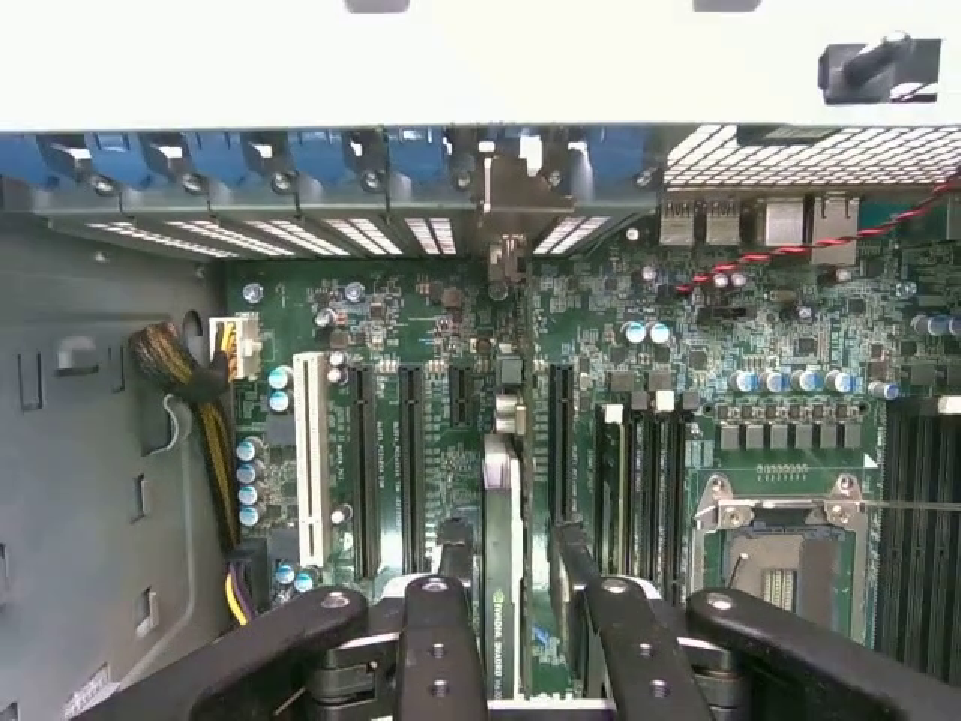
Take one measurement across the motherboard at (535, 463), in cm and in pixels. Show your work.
Physical span ~ 27.2 cm
Endpoints: (239, 496), (886, 425)
Span in pixels = sqrt((886 - 239)**2 + (496 - 425)**2) = 651 px
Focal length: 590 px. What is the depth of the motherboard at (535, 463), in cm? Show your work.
Depth = focal length * physical span / span in pixels = 590 * 27.2 / 651 = 24.7 cm
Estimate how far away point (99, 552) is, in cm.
16.9
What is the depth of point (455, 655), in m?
0.082
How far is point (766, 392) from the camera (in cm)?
24.6
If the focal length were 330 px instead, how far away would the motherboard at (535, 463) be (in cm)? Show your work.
Depth = focal length * physical span / span in pixels = 330 * 27.2 / 651 = 13.8 cm
